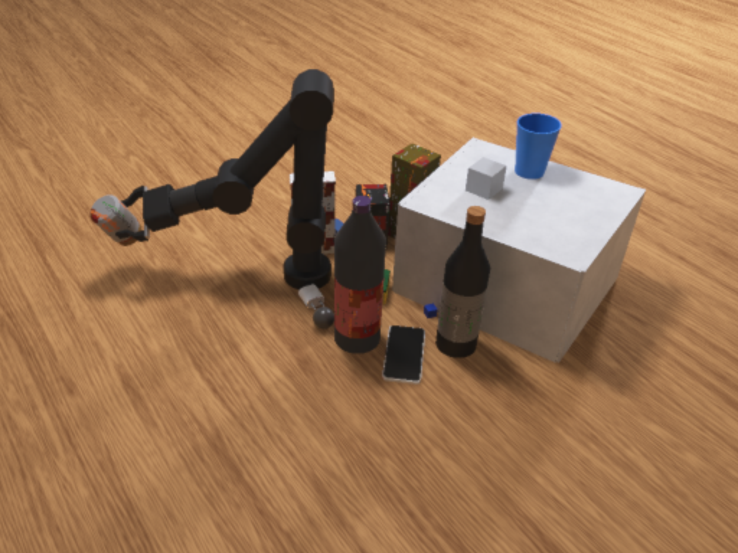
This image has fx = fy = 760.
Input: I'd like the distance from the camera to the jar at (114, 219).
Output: 1.43 metres
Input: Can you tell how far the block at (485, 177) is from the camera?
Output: 1.42 metres
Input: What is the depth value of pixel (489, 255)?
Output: 1.37 metres
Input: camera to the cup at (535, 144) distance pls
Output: 1.45 metres
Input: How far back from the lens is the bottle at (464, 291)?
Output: 1.32 metres
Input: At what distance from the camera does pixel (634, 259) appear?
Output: 1.66 metres
